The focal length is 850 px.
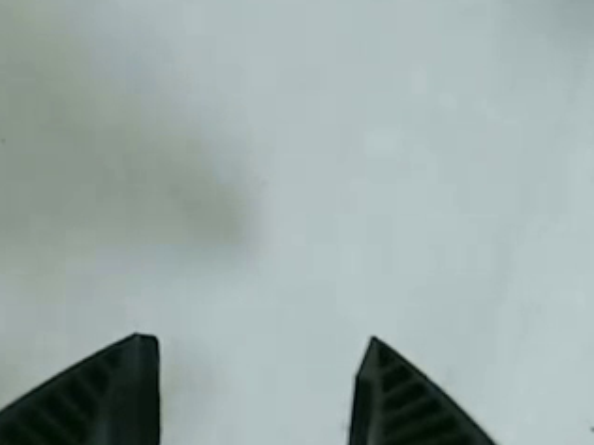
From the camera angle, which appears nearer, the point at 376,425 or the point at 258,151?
the point at 376,425

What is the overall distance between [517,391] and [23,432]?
0.318ft

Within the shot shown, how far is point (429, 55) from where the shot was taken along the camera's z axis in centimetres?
15.1

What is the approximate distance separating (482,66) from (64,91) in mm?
72

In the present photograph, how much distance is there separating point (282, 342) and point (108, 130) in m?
0.050

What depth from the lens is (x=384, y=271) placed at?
0.511 feet

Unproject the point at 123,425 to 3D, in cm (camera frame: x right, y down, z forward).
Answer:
(-2.5, 2.9, 11.9)

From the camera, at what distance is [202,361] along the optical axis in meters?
0.153

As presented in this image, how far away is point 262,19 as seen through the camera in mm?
145

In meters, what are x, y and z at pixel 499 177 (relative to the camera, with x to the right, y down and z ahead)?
(0.036, -0.008, 0.156)

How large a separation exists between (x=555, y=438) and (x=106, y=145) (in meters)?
0.101

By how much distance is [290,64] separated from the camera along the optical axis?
14.7 cm

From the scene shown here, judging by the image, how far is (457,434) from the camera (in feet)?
0.351

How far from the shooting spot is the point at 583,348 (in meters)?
0.165

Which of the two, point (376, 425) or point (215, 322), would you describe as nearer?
point (376, 425)

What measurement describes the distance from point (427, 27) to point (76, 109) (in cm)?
6.2

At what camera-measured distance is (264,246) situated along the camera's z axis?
15.1cm

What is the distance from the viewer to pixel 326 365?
0.157 m

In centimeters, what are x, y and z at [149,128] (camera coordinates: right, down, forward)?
(-2.5, -1.6, 14.4)

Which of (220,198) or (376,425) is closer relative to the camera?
(376,425)

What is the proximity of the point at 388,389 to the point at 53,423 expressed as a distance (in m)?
0.046
